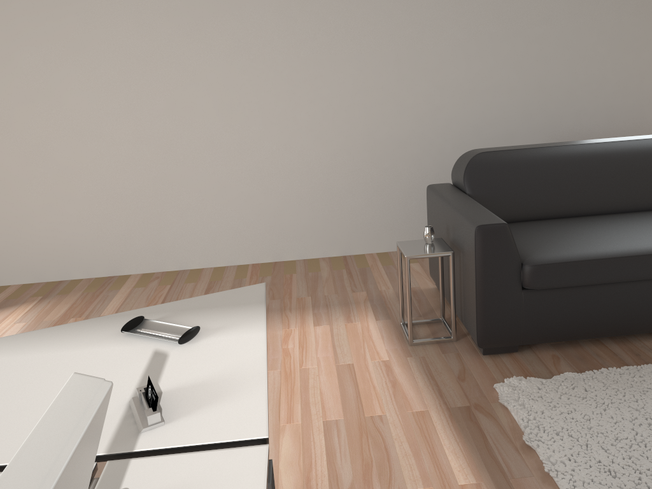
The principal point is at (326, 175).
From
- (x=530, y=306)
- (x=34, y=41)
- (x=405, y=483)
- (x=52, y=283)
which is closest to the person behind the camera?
(x=405, y=483)

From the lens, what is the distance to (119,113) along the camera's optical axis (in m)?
3.86

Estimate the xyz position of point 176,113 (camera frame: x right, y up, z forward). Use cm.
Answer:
(-104, 43, 389)

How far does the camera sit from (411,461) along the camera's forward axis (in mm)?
1977

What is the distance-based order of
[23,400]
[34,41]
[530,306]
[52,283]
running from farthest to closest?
[52,283] → [34,41] → [530,306] → [23,400]

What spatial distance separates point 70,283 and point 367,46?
269 centimetres

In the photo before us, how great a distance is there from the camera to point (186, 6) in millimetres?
3762

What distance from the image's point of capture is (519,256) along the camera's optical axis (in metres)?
2.52

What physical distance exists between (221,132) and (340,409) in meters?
2.21

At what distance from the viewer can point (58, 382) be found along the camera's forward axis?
1332 mm

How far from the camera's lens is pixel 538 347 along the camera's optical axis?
2.67 metres

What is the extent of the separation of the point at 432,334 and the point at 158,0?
273 cm

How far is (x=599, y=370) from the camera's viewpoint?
94.3 inches

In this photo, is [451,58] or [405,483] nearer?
[405,483]

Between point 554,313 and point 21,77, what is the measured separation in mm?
3575

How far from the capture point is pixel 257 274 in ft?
12.8

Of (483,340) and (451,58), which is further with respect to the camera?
(451,58)

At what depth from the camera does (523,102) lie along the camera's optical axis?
13.2ft

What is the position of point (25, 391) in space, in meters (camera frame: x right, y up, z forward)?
(-0.70, -0.50, 1.30)

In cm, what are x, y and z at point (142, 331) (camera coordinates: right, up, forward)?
(-51, -43, 155)

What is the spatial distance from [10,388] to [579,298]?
7.47 ft

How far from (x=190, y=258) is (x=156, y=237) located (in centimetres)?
28

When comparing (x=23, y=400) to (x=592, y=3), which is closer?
(x=23, y=400)
